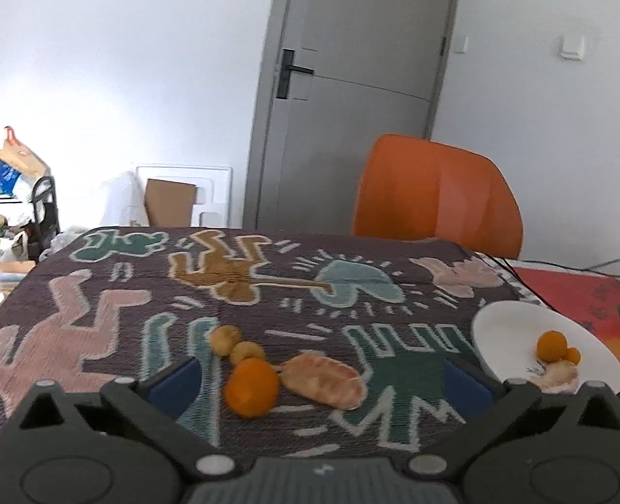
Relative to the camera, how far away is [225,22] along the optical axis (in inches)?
53.28

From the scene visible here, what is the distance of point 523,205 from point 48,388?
1347 mm

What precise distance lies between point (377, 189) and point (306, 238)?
29.1cm

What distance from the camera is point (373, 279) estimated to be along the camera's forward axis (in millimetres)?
449

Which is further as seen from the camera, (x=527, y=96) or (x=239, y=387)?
(x=527, y=96)

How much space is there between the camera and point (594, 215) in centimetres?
80.9

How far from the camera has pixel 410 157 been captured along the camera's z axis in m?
0.820

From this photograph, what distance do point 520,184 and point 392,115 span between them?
77.9cm

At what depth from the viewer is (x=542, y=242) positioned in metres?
1.026

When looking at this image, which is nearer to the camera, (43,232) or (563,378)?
(563,378)

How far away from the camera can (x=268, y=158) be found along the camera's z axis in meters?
1.668

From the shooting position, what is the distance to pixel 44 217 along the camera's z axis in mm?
1412

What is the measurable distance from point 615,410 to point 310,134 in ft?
5.590

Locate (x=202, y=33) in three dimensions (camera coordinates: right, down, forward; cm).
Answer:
(-48.4, -97.9, 135.5)

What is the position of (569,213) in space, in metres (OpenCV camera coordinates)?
(0.802, -0.132, 0.911)

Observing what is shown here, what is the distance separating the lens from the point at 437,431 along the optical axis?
9.72 inches

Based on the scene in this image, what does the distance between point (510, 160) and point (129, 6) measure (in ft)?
5.764

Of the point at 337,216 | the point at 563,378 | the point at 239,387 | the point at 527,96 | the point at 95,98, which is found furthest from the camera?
the point at 337,216

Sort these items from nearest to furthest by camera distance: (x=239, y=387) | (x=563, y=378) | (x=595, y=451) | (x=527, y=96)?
(x=595, y=451)
(x=239, y=387)
(x=563, y=378)
(x=527, y=96)

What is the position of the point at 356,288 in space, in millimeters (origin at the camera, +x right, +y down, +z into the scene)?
(56, 43, 432)

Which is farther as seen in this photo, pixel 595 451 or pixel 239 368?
pixel 239 368

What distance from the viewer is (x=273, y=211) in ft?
5.852

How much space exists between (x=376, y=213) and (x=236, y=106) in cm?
107.4
